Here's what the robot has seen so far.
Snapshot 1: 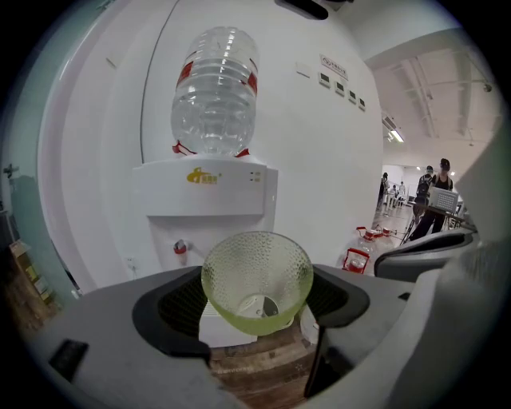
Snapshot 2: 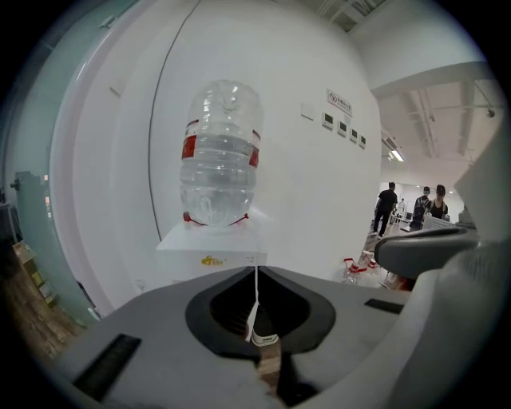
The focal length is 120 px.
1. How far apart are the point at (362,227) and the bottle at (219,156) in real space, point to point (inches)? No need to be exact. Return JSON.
{"result_in": 51}
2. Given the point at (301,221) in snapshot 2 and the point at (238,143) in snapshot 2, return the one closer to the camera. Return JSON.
{"result": "point at (238,143) in snapshot 2"}
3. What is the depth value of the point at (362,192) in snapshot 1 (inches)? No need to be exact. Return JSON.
{"result_in": 30}
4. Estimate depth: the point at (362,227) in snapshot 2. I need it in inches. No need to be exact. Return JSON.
{"result_in": 36}
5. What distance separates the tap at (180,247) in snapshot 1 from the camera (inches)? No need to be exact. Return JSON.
{"result_in": 8}
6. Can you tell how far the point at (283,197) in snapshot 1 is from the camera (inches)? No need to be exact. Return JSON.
{"result_in": 23}
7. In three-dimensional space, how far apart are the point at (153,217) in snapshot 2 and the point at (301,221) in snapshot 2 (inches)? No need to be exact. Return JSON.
{"result_in": 31}
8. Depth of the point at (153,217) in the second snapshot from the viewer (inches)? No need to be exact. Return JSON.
{"result_in": 18}
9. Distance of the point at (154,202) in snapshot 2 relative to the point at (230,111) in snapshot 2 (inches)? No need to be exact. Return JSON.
{"result_in": 19}
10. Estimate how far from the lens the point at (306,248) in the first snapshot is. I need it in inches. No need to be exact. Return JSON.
{"result_in": 28}
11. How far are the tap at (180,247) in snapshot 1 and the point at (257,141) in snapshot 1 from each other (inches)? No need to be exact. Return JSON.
{"result_in": 19}
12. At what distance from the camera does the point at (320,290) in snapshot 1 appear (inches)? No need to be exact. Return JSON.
{"result_in": 3}
